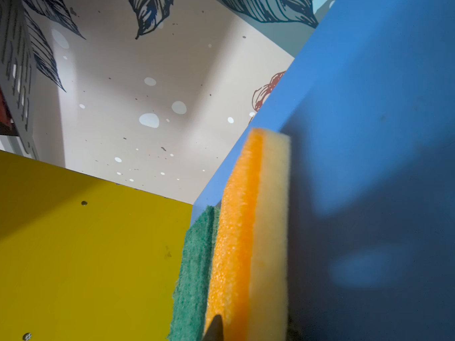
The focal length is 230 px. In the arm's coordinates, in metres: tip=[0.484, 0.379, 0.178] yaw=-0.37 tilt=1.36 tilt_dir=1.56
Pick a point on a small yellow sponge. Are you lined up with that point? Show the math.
Small yellow sponge: pixel (247, 291)
Spot straight below the gripper: (284, 329)
Error right in the picture ~ 0.020 m, ignoring height (the point only appears left of the landing spot because of the viewpoint)
Error up in the picture ~ 0.004 m
Picture right, in the arm's axes = (cos(yaw), sin(yaw)) = (cos(-0.37), sin(-0.37)) = (0.932, -0.362)
Picture up, in the arm's axes = (-sin(yaw), cos(yaw)) = (0.362, 0.932)
Move = error right * picture right + error up * picture up = 0.020 * (0.932, -0.362) + 0.004 * (0.362, 0.932) = (0.020, -0.004) m
New position = tip + move = (0.484, 0.379) + (0.020, -0.004) = (0.504, 0.375) m
Distance to move = sqrt(0.020**2 + (-0.004)**2) = 0.02040 m
Lined up (within 0.02 m)? 0.02040 >= 0.02, so no
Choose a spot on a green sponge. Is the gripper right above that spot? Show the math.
Green sponge: pixel (191, 288)
Spot straight below the gripper: (284, 329)
Error right in the picture ~ -0.087 m
Error up in the picture ~ 0.039 m
Picture right, in the arm's axes = (cos(yaw), sin(yaw)) = (cos(-0.37), sin(-0.37)) = (0.932, -0.362)
Picture up, in the arm's axes = (-sin(yaw), cos(yaw)) = (0.362, 0.932)
Move = error right * picture right + error up * picture up = -0.087 * (0.932, -0.362) + 0.039 * (0.362, 0.932) = (-0.067, 0.068) m
New position = tip + move = (0.484, 0.379) + (-0.067, 0.068) = (0.417, 0.447) m
Distance to move = sqrt((-0.067)**2 + 0.068**2) = 0.095 m
Lined up (within 0.02 m)? 0.095 >= 0.02, so no
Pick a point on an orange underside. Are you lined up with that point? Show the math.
Orange underside: pixel (233, 245)
Spot straight below the gripper: (284, 329)
Error right in the picture ~ 0.018 m, ignoring height (the point only appears left of the landing spot because of the viewpoint)
Error up in the picture ~ 0.021 m
Picture right, in the arm's axes = (cos(yaw), sin(yaw)) = (cos(-0.37), sin(-0.37)) = (0.932, -0.362)
Picture up, in the arm's axes = (-sin(yaw), cos(yaw)) = (0.362, 0.932)
Move = error right * picture right + error up * picture up = 0.018 * (0.932, -0.362) + 0.021 * (0.362, 0.932) = (0.024, 0.013) m
New position = tip + move = (0.484, 0.379) + (0.024, 0.013) = (0.508, 0.392) m
Distance to move = sqrt(0.024**2 + 0.013**2) = 0.027 m
Lined up (within 0.02 m)? 0.027 >= 0.02, so no
